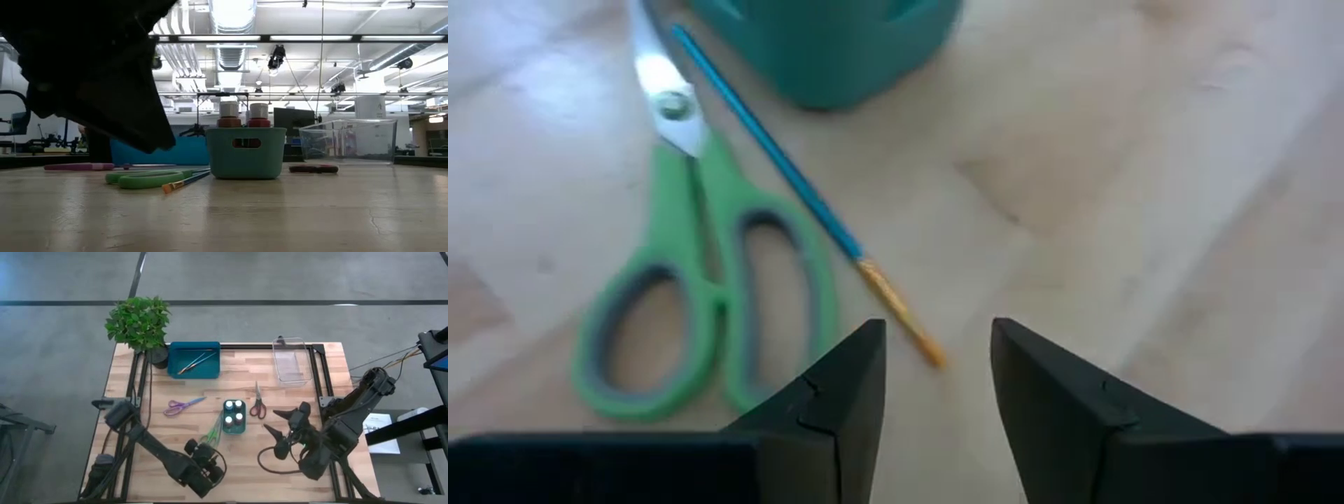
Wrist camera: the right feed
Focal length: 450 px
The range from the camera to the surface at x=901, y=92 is 183 mm.
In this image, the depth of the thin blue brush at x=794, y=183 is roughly 160 mm.
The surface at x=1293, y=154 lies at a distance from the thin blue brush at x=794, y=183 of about 205 mm.
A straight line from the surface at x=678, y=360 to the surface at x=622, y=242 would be 46 mm long.
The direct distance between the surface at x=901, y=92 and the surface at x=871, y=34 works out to 41 mm.
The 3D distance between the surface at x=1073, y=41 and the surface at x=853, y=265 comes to 147 mm.
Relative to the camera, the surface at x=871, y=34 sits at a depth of 144 mm.
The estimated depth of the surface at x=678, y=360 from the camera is 134 mm.
